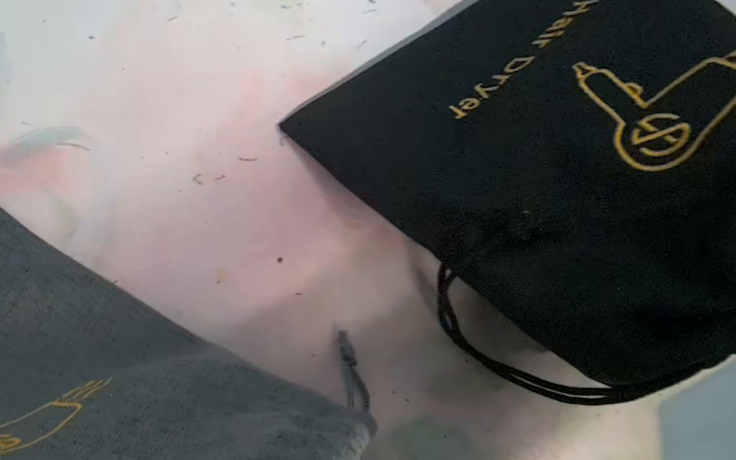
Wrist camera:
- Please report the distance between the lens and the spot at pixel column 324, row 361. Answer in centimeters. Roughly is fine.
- Approx. 26 cm
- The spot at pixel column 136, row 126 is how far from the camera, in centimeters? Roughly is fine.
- Approx. 29 cm
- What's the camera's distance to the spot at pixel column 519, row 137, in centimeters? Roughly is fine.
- Approx. 28 cm
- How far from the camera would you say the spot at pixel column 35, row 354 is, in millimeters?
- Approx. 214 mm
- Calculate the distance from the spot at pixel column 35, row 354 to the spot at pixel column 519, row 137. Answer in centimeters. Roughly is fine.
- Approx. 25 cm
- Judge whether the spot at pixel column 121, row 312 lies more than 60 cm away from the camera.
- No
